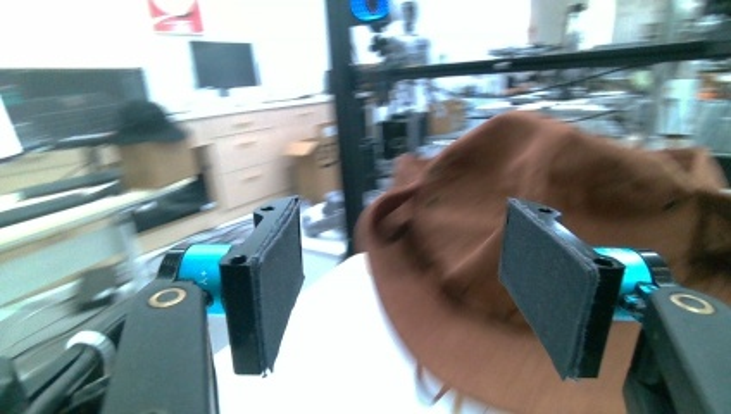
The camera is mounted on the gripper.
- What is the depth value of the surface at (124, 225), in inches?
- about 68.0 in
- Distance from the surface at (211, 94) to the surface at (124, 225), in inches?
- about 72.5 in
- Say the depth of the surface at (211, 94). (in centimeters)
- about 321.7 cm
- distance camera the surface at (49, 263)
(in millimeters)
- about 1502 mm
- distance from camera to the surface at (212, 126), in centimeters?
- about 274.0 cm
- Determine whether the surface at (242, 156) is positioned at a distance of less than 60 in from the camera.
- no
